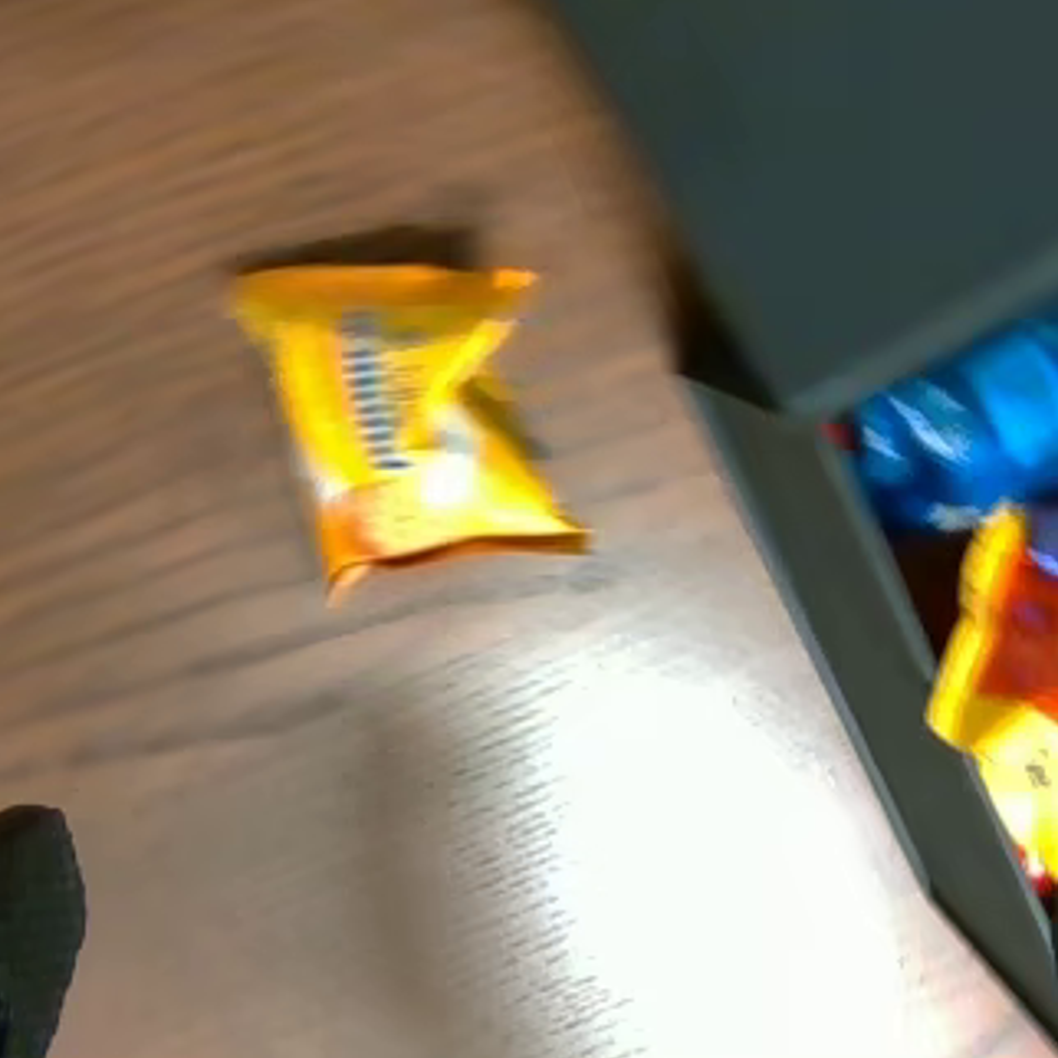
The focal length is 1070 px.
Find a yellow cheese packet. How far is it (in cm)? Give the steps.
Pixel: (379, 340)
Opposite edges: (377, 267), (436, 554)
Apparent size = √((436 − 377)² + (554 − 267)²) = 293 px
Actual size ≈ 6.5 cm
Depth = focal length × actual size ÷ apparent size = 1070 × 6.5 ÷ 293 = 23.7 cm
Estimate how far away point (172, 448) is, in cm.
25.2
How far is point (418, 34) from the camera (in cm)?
24.0
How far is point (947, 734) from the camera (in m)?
0.21
